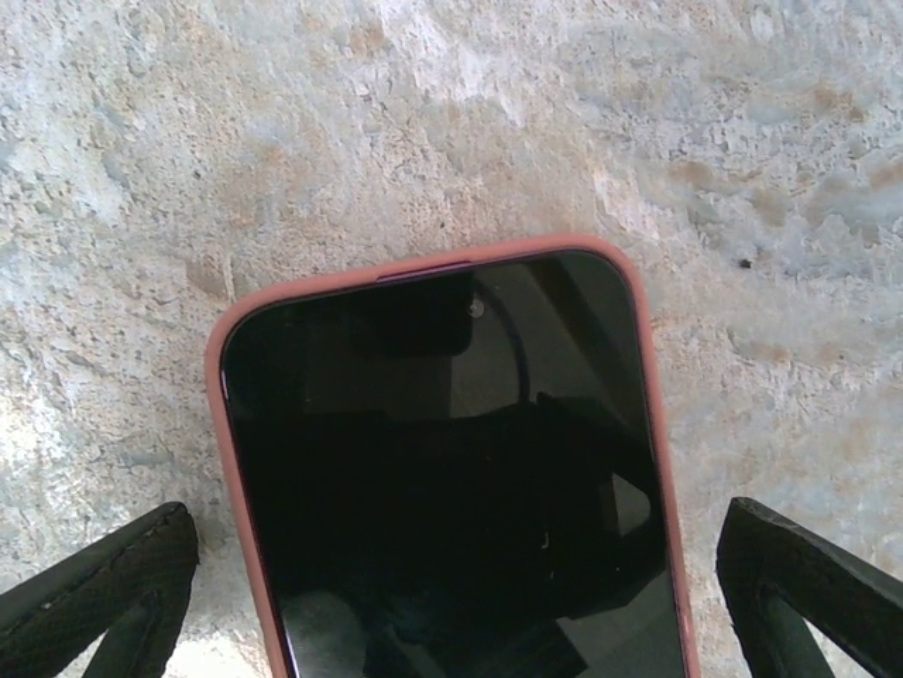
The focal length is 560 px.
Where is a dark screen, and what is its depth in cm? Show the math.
Location: (452, 480)
Endpoints: (234, 512), (670, 450)
Apparent size = sqrt((670 - 234)**2 + (512 - 450)**2) = 440 px
True size ~ 7.7 cm
Distance = focal length * true size / apparent size = 560 * 7.7 / 440 = 9.8 cm
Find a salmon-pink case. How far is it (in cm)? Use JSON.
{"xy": [222, 424], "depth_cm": 8.8}
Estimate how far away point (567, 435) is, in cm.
9.5
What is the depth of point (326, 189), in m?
0.097
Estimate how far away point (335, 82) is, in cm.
9.6
